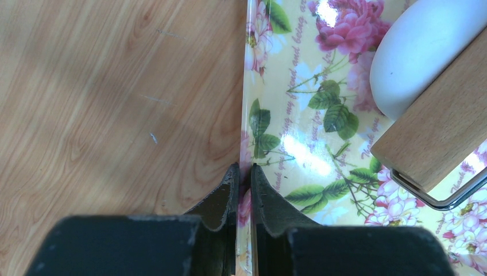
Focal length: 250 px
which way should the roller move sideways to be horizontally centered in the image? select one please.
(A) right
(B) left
B
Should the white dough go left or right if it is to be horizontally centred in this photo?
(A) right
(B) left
B
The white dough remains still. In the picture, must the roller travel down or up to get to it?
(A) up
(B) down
A
